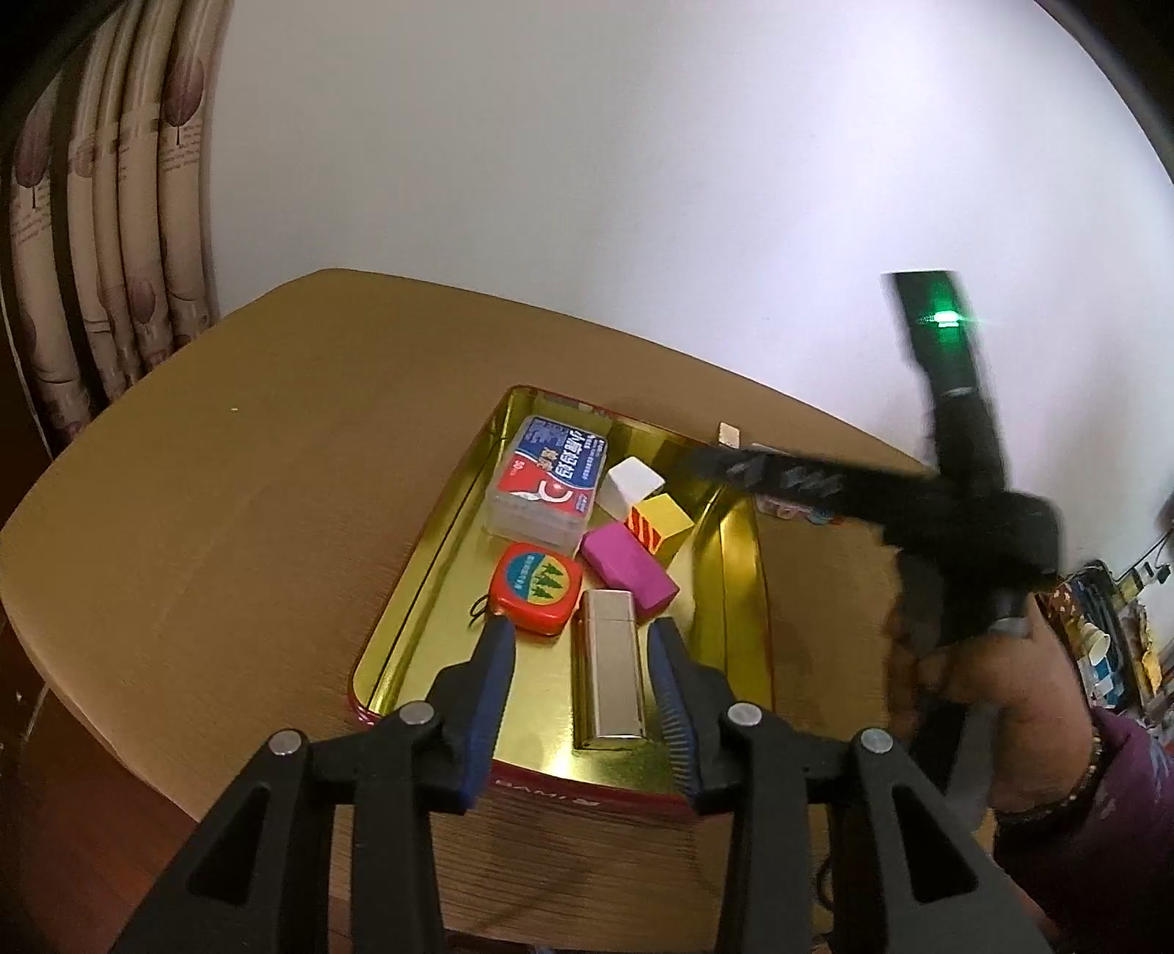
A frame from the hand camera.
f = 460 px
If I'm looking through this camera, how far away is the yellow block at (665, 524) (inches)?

About 10.6in from the camera.

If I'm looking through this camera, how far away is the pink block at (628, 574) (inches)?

About 10.0in from the camera.

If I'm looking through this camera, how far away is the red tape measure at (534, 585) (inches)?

About 9.0in from the camera.

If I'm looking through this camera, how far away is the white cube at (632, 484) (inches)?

About 11.4in from the camera.

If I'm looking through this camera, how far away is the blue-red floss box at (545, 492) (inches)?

About 10.0in from the camera.

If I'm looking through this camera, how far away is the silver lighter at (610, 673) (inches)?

About 8.2in from the camera.

